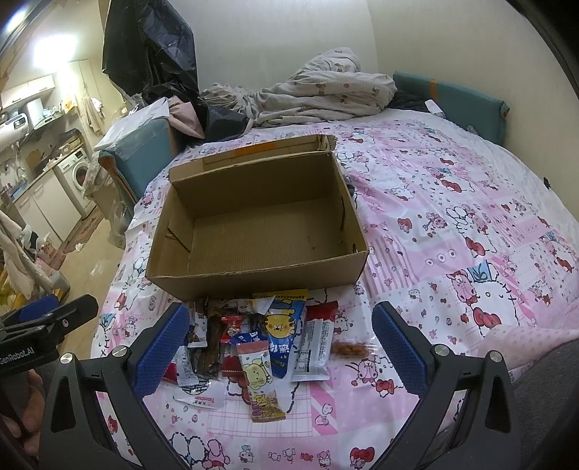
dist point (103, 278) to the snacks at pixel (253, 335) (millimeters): 1407
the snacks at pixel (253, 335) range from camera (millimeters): 243
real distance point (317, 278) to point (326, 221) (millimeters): 137
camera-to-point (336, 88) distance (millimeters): 838
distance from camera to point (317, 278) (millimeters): 274
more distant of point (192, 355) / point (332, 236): point (332, 236)
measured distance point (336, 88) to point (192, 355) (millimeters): 1110
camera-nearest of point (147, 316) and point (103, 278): point (147, 316)
